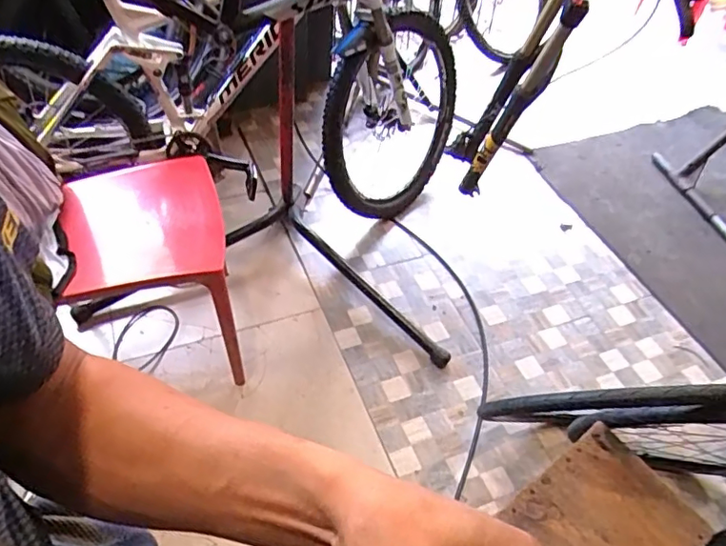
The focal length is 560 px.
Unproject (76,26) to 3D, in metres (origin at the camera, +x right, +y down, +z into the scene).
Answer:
(-0.890, -0.766, 1.742)

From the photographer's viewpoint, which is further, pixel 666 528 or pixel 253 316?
pixel 253 316

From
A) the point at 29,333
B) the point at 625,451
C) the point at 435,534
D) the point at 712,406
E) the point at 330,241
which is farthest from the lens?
the point at 330,241

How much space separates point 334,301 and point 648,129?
1.654m

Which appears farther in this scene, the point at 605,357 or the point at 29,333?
the point at 605,357

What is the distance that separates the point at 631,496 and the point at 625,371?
2.461 ft

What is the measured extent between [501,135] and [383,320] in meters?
0.691

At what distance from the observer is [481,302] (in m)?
1.788

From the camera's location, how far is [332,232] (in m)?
1.962

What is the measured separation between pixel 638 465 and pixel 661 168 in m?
1.465

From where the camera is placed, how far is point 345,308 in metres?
1.737

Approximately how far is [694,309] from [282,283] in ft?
4.414

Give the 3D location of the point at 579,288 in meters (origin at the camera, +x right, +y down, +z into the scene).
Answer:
(0.706, 0.050, 1.839)

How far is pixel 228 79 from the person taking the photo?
1.559 m

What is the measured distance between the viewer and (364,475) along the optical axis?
0.267 metres

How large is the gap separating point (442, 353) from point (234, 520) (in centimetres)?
138.1

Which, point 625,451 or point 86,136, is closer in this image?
point 625,451

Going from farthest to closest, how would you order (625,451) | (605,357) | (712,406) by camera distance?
(605,357) > (625,451) > (712,406)

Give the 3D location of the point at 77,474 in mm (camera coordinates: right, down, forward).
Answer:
(-169, 119, 328)

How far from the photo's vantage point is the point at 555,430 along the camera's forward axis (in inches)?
59.14

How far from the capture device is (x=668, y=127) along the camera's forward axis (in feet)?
7.851

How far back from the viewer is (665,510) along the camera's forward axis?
966 millimetres

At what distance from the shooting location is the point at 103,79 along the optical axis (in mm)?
1539
